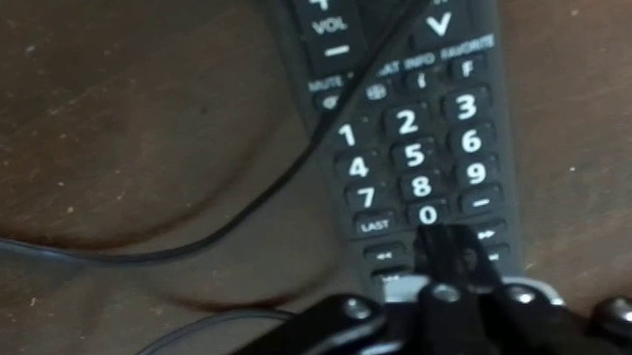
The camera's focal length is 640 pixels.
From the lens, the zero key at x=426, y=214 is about 0.172 metres away.
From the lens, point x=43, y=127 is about 0.184 metres away.
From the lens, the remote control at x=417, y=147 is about 0.158 metres away.
